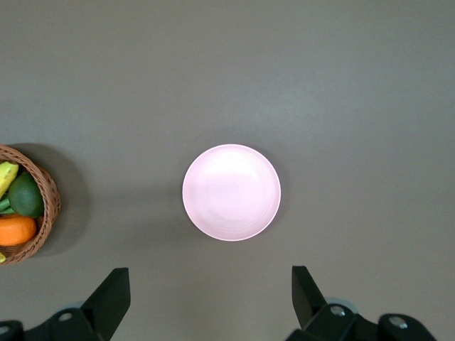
The pink plate at 231,192 sits 407 mm from the gripper's fingertips.
